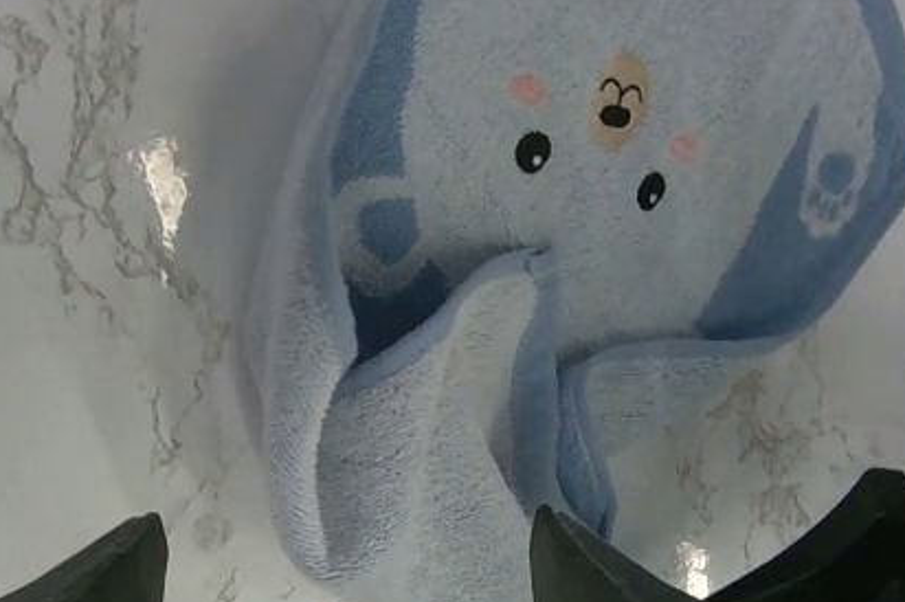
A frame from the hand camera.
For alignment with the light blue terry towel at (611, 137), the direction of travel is right.
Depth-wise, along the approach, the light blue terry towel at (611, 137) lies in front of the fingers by 7.1 inches.
